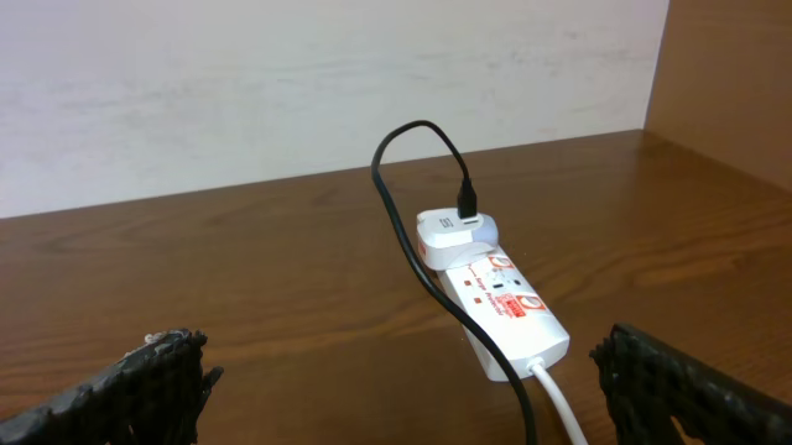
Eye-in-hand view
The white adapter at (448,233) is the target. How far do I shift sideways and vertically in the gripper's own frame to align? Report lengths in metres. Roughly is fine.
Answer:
right 0.05 m; down 0.08 m
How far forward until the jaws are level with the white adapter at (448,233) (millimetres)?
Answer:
234 mm
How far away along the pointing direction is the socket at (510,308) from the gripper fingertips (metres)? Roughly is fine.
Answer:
0.18 m
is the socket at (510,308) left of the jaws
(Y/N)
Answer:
N
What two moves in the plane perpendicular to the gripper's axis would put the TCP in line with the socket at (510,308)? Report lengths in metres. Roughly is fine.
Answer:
right 0.09 m; down 0.12 m
